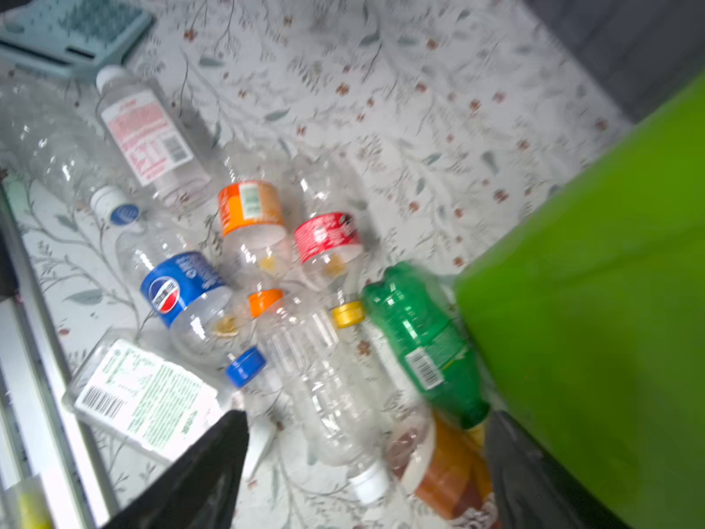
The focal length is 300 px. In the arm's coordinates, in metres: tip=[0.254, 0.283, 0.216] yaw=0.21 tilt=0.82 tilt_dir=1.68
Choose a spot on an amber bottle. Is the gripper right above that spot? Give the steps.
Amber bottle: pixel (445, 472)
Spot straight below the gripper: (342, 390)
Gap right in the picture ≈ 0.076 m
Gap up in the picture ≈ -0.051 m
Picture right, in the arm's axes = (cos(yaw), sin(yaw)) = (cos(0.21), sin(0.21)) = (0.978, 0.208)
Picture up, in the arm's axes = (-sin(yaw), cos(yaw)) = (-0.208, 0.978)
Move = gap right × picture right + gap up × picture up = 0.076 × (0.978, 0.208) + (-0.051) × (-0.208, 0.978) = (0.085, -0.034) m
Goal = tip + move = (0.254, 0.283) + (0.085, -0.034) = (0.339, 0.249) m
Length of the move = √(0.085² + (-0.034)²) = 0.092 m
Lined up (within 0.02 m)? 0.092 ≥ 0.02, so no
